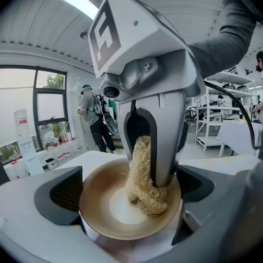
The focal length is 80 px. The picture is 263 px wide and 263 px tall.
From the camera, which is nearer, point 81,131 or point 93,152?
point 93,152

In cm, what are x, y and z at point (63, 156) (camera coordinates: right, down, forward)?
(-161.2, 60.3, 146.7)

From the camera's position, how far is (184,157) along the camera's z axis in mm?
1408

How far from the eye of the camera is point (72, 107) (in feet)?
5.776

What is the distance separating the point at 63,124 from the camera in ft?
6.109

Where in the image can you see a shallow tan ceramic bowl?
(105, 202)

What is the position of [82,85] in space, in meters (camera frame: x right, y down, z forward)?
(-1.313, -1.236, 1.705)

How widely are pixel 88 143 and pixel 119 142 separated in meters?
0.949

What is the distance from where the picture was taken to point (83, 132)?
1827 mm

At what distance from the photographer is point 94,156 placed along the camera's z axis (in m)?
0.253

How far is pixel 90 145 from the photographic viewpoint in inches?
79.63

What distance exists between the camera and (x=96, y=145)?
2.211m

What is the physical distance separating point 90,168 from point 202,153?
2172 millimetres

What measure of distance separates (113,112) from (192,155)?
303.5 cm

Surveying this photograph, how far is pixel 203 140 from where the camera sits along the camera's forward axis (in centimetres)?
174.9

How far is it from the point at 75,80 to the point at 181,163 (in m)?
3.028

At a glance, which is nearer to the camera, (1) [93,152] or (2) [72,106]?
(1) [93,152]
